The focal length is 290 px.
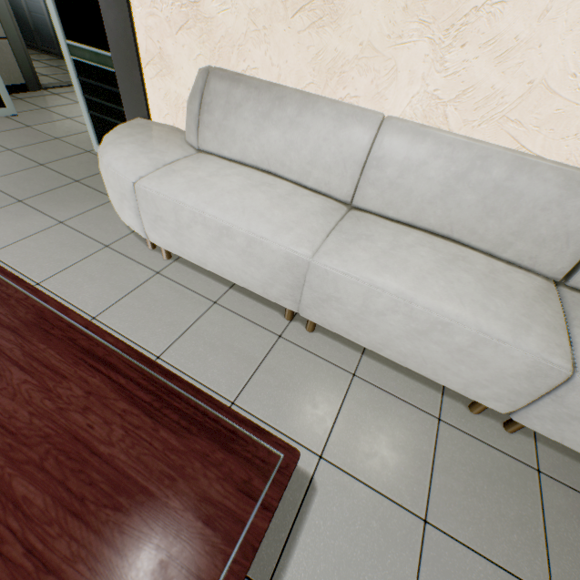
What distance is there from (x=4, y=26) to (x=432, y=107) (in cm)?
558

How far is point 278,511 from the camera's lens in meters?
1.21

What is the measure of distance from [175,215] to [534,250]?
1993mm

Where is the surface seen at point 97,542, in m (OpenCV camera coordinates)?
(-0.46, 0.60, 0.69)

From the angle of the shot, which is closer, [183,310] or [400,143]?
[400,143]

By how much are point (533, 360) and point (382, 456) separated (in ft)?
2.61

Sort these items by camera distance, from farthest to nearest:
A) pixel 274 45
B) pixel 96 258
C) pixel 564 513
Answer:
pixel 96 258
pixel 274 45
pixel 564 513

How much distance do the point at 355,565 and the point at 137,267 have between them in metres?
2.07

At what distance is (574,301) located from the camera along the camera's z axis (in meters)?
1.47

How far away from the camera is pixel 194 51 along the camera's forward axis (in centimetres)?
204

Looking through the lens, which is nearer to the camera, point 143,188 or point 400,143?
point 400,143

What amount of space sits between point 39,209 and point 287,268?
7.44 ft

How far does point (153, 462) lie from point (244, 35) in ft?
7.62

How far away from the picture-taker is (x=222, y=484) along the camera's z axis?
2.64 ft

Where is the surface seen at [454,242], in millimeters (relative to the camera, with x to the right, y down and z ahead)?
(961, -276, 1700)

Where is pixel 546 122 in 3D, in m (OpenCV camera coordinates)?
(1.27, -0.83, 1.44)

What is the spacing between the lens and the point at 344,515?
4.04 feet

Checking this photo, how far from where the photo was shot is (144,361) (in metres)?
1.02

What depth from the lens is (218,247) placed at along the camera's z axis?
1.73 meters

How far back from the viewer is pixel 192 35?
198 cm

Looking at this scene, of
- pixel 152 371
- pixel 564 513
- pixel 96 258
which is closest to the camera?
pixel 152 371

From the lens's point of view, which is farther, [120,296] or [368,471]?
[120,296]

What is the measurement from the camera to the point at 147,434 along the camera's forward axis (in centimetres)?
86
